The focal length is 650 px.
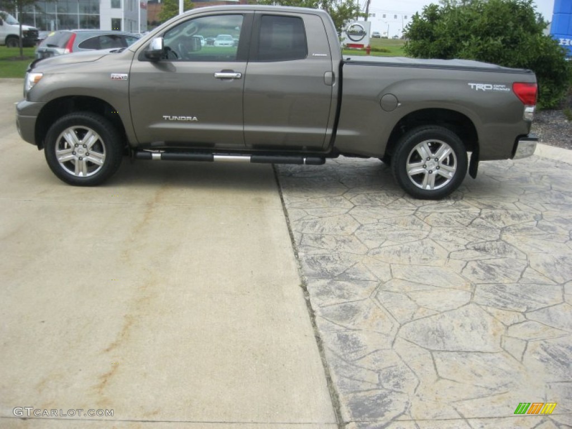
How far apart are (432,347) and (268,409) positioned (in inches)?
48.7

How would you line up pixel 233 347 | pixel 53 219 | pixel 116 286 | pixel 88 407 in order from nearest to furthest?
pixel 88 407
pixel 233 347
pixel 116 286
pixel 53 219

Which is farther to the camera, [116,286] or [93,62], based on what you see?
[93,62]

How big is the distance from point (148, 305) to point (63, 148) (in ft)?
10.7

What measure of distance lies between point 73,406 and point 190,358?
73cm

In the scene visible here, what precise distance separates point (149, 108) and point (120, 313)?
10.2ft

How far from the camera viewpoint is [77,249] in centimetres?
539

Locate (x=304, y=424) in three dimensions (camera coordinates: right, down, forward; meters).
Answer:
(0.10, 1.09, 3.36)

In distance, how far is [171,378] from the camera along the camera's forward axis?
12.1ft

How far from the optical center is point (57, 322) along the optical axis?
421cm

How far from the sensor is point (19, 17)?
28.7 m

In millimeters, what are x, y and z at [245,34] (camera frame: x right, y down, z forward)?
(-433, -1920, 6922)

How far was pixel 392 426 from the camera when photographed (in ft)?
11.0

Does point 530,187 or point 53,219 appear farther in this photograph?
point 530,187

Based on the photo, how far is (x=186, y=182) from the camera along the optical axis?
7.58 meters

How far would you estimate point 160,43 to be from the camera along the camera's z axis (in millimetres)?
6617

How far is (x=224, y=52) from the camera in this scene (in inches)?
272

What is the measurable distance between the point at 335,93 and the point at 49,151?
312 centimetres

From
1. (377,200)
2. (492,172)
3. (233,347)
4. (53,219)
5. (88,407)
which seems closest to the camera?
(88,407)

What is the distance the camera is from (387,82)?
6.82 meters

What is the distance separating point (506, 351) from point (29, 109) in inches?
212

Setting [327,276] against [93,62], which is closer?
[327,276]

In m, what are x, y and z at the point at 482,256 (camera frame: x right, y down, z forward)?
(1.72, 0.36, 5.67)
